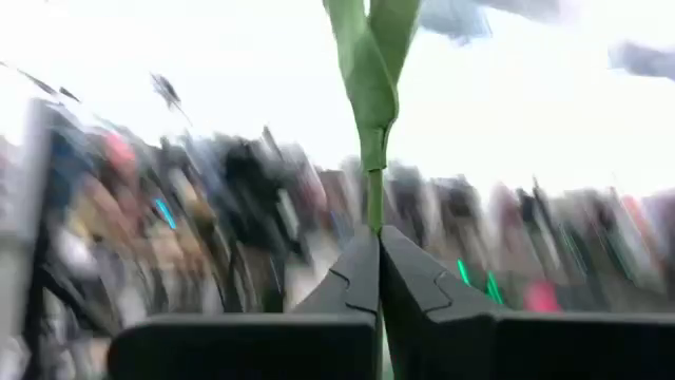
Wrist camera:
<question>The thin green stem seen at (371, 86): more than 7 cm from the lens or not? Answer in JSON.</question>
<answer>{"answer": true}</answer>
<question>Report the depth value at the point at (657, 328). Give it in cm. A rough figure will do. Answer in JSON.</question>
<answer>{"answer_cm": 3}</answer>
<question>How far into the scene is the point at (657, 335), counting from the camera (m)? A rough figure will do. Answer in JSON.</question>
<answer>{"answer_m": 0.03}</answer>
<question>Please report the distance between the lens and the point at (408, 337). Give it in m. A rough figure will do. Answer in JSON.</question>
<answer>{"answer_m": 0.07}</answer>
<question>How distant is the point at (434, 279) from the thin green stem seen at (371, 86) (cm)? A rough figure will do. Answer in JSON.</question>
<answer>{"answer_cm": 6}</answer>
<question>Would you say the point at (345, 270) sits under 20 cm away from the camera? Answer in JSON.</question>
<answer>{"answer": true}</answer>
